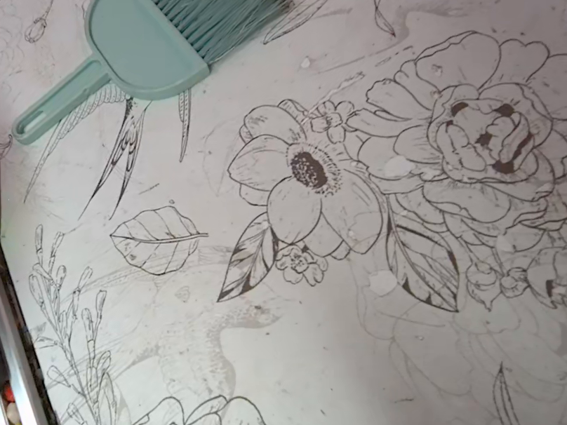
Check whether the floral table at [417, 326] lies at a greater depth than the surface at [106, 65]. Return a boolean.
False
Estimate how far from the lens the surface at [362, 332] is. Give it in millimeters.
Somewhere near 244 mm.
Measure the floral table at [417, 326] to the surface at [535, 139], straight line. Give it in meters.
My estimate is 0.100 m.
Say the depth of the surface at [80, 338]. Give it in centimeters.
Looks like 25.2 cm.
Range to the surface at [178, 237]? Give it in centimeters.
Somewhere near 26.9 cm.
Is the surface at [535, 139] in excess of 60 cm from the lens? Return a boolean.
False
